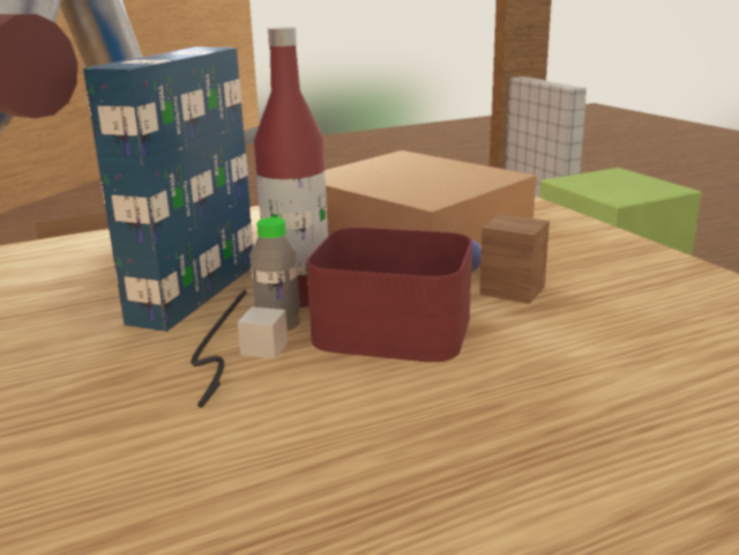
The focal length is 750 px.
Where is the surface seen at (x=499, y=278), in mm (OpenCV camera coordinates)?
(148, 1, 855)

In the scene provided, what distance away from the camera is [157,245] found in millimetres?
766

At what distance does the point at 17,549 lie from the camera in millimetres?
497

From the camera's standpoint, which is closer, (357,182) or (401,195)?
(401,195)

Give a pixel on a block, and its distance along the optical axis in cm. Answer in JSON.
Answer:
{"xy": [514, 258], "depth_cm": 83.7}

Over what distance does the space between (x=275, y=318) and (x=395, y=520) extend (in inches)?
10.99

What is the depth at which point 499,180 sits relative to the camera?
1.04 meters

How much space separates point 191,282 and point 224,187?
0.409 ft

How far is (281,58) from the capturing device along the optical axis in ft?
2.53

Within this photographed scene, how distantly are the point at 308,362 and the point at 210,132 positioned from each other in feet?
0.97

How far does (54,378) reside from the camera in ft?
2.33

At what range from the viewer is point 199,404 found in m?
0.66

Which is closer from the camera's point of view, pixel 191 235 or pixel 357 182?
pixel 191 235

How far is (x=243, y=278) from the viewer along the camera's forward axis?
93.9cm

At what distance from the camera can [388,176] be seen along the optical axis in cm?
107.6

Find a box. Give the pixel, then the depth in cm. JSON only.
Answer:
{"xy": [425, 194], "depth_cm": 98.3}

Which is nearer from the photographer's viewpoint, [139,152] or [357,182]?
[139,152]

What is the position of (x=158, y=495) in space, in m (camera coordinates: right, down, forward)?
(-0.155, 0.160, 0.548)

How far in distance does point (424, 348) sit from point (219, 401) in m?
0.20

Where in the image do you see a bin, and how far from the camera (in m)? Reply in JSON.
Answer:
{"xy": [390, 301], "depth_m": 0.712}
